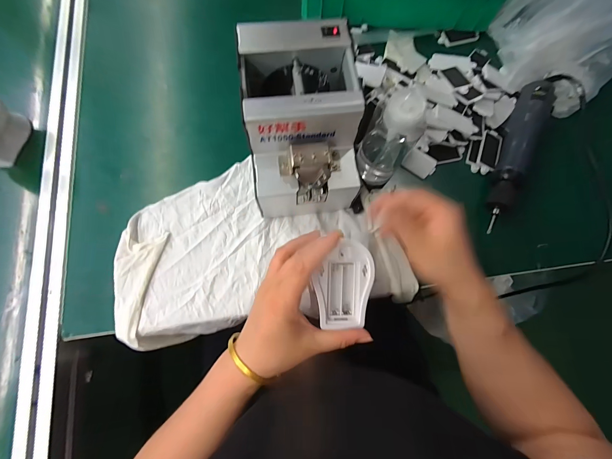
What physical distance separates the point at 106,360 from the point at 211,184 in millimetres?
854

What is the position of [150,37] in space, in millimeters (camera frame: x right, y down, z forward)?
(-792, -973, 1425)

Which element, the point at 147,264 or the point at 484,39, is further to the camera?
the point at 484,39

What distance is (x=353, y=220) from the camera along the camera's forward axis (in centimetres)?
39.8

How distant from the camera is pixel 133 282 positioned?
1.188 ft

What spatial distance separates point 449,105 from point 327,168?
235mm

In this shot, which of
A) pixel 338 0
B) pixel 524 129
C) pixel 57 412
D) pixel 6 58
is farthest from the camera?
pixel 6 58

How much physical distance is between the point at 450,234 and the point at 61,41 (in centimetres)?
65.7

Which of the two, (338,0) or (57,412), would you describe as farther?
(338,0)

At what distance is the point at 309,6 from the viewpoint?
0.465m

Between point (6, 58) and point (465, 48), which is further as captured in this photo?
point (6, 58)

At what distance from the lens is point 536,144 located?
396mm

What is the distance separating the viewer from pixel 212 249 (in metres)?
0.384

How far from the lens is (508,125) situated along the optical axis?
0.425 m

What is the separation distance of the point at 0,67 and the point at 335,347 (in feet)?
6.606

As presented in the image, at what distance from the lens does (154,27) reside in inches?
55.99

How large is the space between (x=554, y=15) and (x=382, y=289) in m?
0.447

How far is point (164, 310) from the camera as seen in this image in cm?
35.8

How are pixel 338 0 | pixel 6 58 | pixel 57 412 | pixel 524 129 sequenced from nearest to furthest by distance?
pixel 57 412
pixel 524 129
pixel 338 0
pixel 6 58

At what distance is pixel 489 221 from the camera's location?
15.22 inches

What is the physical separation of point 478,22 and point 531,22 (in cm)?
8.2

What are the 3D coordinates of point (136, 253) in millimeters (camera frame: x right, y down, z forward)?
(-223, 32, 370)

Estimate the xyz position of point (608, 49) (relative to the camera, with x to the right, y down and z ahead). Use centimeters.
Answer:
(43.4, -25.9, 40.3)
